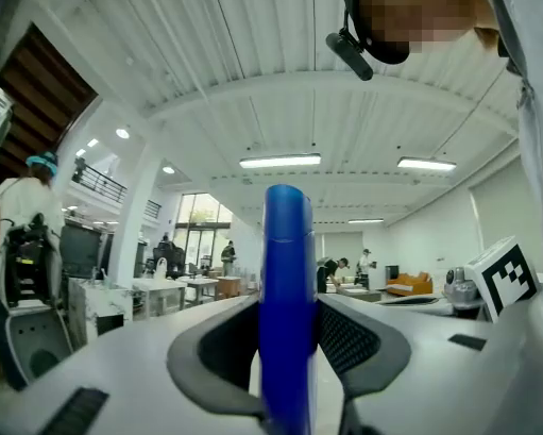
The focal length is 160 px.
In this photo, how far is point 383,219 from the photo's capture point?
4.434m

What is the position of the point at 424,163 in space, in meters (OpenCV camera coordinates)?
(2.278, -0.827, 1.724)

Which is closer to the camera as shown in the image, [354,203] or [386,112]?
[386,112]

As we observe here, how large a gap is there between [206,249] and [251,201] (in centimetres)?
251.1

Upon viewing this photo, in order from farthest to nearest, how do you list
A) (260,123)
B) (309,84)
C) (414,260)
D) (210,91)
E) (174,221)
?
(174,221), (414,260), (260,123), (210,91), (309,84)

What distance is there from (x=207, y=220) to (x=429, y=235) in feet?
23.048

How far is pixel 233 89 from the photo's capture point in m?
1.322

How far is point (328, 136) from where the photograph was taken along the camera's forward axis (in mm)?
2047

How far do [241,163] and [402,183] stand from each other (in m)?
3.029

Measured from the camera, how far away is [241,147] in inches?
95.00

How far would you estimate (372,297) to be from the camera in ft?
5.600

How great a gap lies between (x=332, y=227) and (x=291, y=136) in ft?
12.965

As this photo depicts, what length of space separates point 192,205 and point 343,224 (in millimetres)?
5733

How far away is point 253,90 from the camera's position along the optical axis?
1.314m

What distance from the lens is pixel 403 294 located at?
11.420 ft

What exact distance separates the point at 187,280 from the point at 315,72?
3525 millimetres

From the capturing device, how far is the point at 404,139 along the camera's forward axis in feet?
5.865

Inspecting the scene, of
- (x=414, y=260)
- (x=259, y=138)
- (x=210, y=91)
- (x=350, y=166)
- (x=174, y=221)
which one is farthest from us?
(x=174, y=221)

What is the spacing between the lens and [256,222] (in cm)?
513.3

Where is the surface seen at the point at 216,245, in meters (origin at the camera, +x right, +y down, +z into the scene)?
(-1.903, 0.946, 5.356)

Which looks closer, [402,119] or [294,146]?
[402,119]

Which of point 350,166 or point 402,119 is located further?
point 350,166

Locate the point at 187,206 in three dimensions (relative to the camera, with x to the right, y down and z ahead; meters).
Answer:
(-3.281, -0.411, 5.931)
